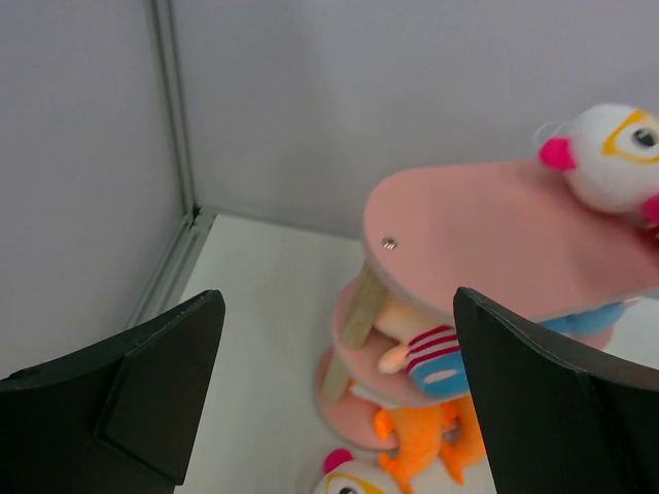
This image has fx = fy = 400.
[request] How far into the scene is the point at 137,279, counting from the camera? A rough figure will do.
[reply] 68 cm
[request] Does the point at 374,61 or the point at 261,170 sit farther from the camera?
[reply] The point at 261,170
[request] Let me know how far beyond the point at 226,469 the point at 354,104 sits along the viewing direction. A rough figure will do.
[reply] 12 cm
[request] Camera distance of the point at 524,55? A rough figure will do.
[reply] 55 cm
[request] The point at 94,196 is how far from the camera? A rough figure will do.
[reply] 50 cm
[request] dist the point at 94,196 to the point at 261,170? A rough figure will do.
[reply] 31 cm
